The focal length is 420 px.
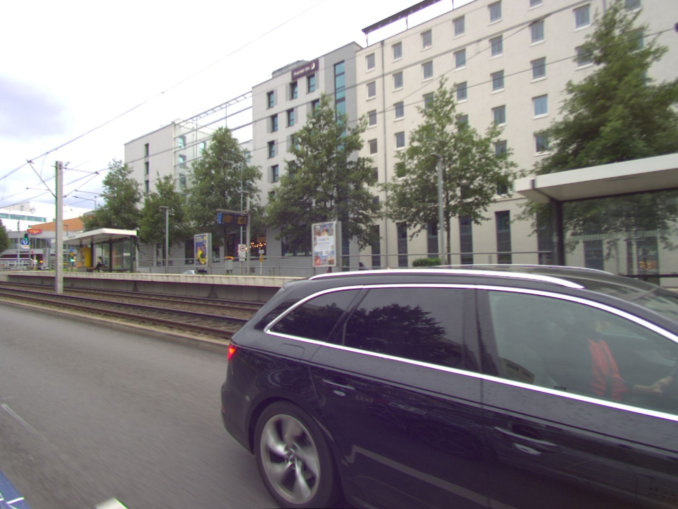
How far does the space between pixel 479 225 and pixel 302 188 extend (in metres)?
14.2

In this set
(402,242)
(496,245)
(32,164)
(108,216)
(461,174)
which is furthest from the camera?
(108,216)

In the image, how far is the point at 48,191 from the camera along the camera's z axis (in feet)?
76.2

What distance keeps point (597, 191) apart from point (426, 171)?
1915 cm

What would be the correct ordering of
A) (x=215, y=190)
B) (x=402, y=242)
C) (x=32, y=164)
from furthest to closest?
1. (x=215, y=190)
2. (x=402, y=242)
3. (x=32, y=164)

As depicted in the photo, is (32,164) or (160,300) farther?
(32,164)

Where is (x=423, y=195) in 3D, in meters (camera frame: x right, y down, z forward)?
(5.08, -3.46, 25.97)

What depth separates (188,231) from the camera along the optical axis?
49.8 m

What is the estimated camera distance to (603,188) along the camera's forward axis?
11145 mm

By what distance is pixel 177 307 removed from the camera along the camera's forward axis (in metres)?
16.2

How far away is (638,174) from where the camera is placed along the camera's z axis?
383 inches

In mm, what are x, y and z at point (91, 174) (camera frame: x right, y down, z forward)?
(-15197, -4799, 25175)

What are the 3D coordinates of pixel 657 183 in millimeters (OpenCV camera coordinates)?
(7604, -1661, 10540)

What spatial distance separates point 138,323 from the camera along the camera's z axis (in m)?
11.6

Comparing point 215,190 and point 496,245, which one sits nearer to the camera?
point 496,245

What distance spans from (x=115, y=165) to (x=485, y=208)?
5216 cm

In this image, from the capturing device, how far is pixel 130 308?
50.0 feet

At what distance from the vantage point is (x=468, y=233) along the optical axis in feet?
114

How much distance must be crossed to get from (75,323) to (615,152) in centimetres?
2142

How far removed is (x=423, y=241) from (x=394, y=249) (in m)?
2.81

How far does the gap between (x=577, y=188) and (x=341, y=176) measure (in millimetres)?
22518

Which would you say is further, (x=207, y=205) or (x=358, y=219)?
(x=207, y=205)

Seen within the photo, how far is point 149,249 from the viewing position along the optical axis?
221 feet
